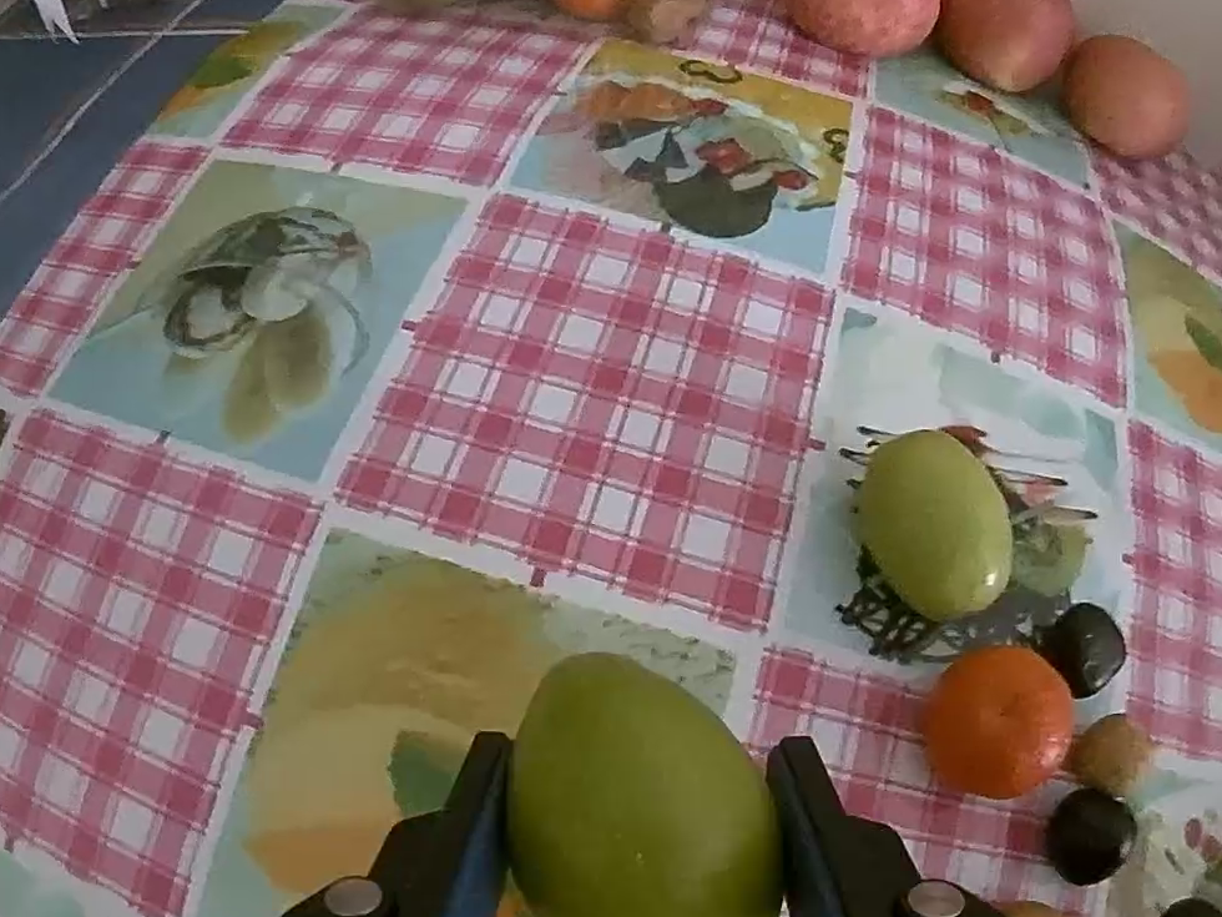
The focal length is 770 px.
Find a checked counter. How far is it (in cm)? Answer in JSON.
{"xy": [596, 371], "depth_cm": 21.8}
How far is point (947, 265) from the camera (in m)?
0.250
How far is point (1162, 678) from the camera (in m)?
0.206
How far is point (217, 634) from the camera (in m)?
0.179
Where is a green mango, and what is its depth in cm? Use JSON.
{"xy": [640, 829], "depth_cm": 8.8}
